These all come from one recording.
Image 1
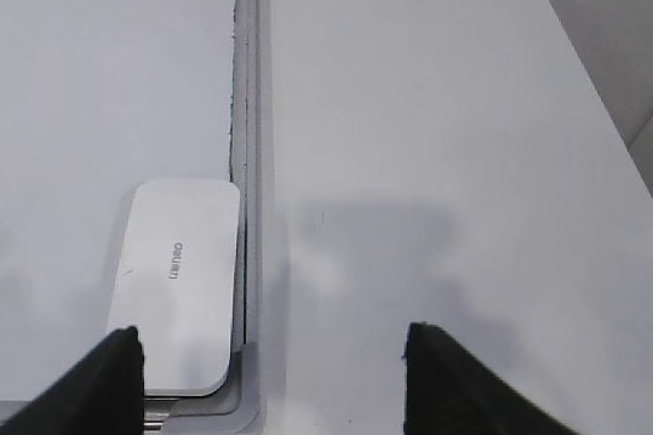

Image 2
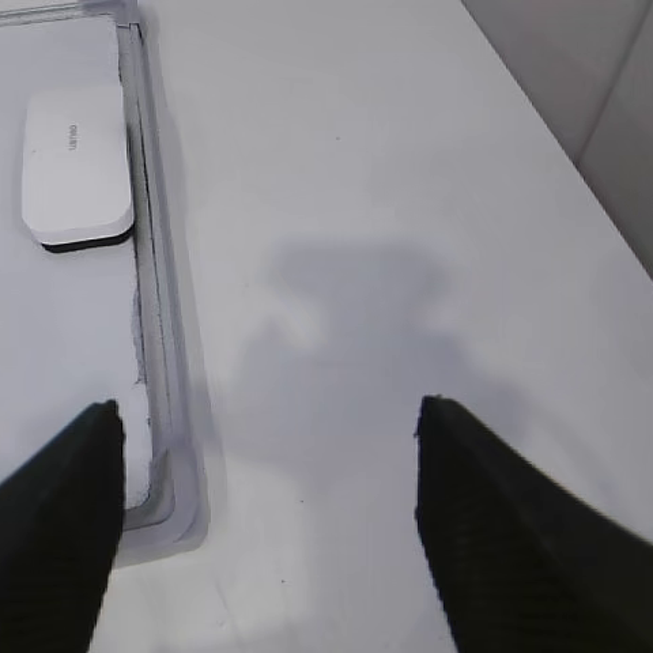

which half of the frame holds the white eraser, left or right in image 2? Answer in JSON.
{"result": "left"}
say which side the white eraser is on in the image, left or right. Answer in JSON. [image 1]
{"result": "left"}
